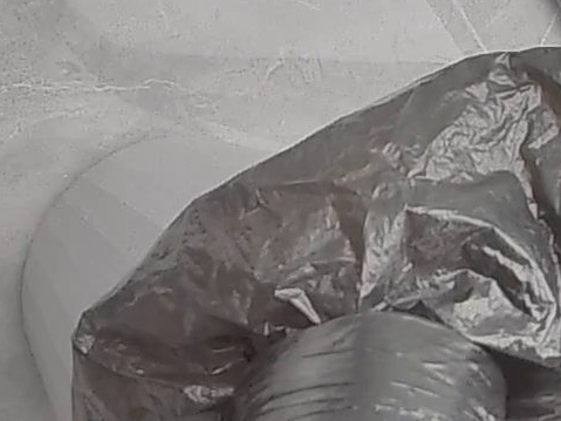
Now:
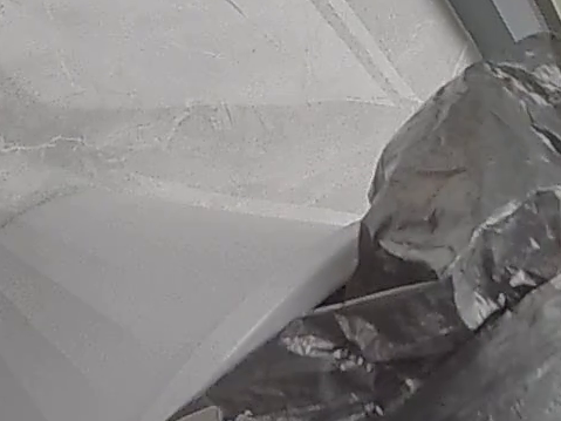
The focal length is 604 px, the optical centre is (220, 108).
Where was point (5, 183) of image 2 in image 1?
[97, 122]
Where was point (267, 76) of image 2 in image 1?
[360, 30]
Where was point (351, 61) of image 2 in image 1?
[444, 21]
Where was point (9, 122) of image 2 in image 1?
[105, 61]
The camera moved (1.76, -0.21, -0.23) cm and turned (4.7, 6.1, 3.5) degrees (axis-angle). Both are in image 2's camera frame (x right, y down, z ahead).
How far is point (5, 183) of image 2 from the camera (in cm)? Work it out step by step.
Match in image 1: (97, 122)
Lens distortion: too large to triangulate
Estimated depth ≈ 32.7 cm
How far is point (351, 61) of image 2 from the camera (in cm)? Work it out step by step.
Match in image 1: (444, 21)
Lens distortion: too large to triangulate
Estimated depth ≈ 49.4 cm
